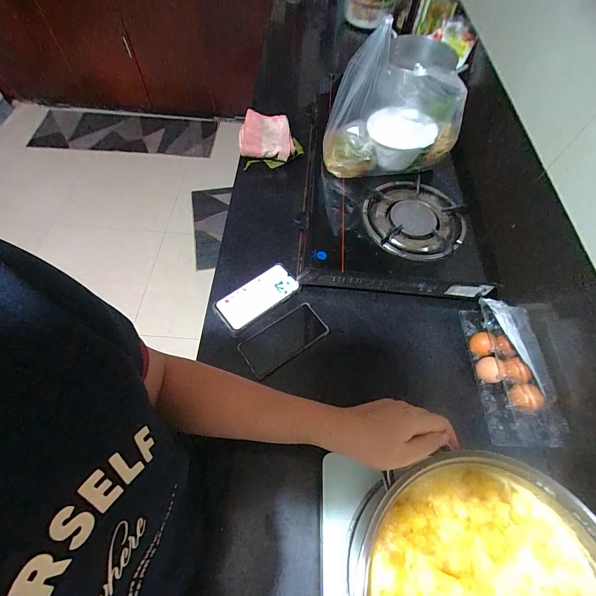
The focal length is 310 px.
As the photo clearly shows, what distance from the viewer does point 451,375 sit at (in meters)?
0.589

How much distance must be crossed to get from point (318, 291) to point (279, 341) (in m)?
0.133

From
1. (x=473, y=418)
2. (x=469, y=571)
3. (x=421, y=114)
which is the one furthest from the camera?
(x=421, y=114)

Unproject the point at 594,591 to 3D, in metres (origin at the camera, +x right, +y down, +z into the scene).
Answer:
(0.290, 0.287, 0.304)

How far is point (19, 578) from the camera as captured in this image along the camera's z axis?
0.504 feet

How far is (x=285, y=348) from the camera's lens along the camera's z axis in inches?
22.62

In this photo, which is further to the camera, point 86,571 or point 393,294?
point 393,294

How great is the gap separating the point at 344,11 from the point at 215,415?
4.819 feet

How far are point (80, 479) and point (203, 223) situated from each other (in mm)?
1706

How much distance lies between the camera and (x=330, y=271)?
579mm

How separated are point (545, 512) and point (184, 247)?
170.0 cm

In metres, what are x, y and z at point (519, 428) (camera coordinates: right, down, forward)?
(0.365, 0.216, 0.512)

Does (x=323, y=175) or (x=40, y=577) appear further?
(x=323, y=175)

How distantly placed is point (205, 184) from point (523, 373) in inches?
76.96

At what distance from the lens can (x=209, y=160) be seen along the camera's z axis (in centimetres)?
208.1

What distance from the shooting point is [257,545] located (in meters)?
0.433

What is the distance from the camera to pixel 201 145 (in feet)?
6.967

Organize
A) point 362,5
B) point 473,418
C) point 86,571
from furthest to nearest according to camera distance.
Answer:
1. point 362,5
2. point 473,418
3. point 86,571

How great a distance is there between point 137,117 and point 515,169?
2394mm

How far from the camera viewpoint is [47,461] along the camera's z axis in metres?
0.181

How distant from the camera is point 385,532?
318mm

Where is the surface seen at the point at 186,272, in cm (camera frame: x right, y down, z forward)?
(-58.8, -13.4, 164.5)
